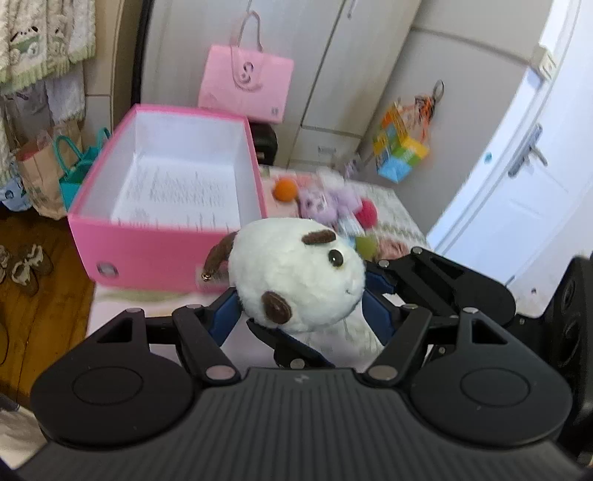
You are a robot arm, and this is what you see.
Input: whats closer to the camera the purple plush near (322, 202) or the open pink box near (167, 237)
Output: open pink box
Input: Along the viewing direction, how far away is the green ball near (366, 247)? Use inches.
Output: 16.7
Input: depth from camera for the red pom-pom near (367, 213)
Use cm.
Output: 49.3
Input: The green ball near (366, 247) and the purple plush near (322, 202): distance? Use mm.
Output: 104
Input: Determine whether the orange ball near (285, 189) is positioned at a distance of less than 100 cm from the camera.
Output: Yes.
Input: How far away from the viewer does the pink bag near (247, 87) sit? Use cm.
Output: 87.7
